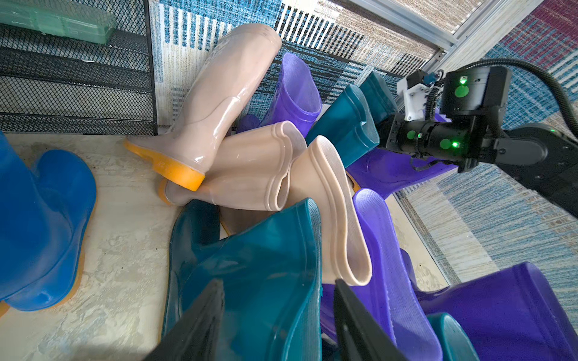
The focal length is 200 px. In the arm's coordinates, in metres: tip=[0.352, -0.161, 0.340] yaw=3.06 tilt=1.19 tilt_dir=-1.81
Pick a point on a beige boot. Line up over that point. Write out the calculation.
Beige boot: pixel (181, 152)
Going straight down, the gripper lands at: (204, 335)
Error right in the image ≈ -0.095 m
Error up in the image ≈ 0.195 m
Image right, in the arm's axes = (cos(yaw), sin(yaw)) = (cos(3.06), sin(3.06)) = (-0.997, 0.082)
Image up, in the arm's axes = (-sin(yaw), cos(yaw)) = (-0.082, -0.997)
Move = error right * image right + error up * image up = -0.095 * (-0.997, 0.082) + 0.195 * (-0.082, -0.997) = (0.079, -0.202) m
Goal = tip + move = (0.352, -0.161) + (0.079, -0.202) = (0.431, -0.363) m
Distance to move = sqrt(0.079^2 + (-0.202)^2) = 0.217 m
Already lined up (within 0.02 m)? 0.217 >= 0.02, so no
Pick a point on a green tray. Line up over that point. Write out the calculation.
Green tray: pixel (61, 18)
Going straight down, the gripper lands at: (204, 335)
Error right in the image ≈ -0.216 m
Error up in the image ≈ 0.216 m
Image right, in the arm's axes = (cos(yaw), sin(yaw)) = (cos(3.06), sin(3.06)) = (-0.997, 0.082)
Image up, in the arm's axes = (-sin(yaw), cos(yaw)) = (-0.082, -0.997)
Move = error right * image right + error up * image up = -0.216 * (-0.997, 0.082) + 0.216 * (-0.082, -0.997) = (0.198, -0.233) m
Goal = tip + move = (0.352, -0.161) + (0.198, -0.233) = (0.550, -0.394) m
Distance to move = sqrt(0.198^2 + (-0.233)^2) = 0.306 m
Already lined up (within 0.02 m)? 0.306 >= 0.02, so no
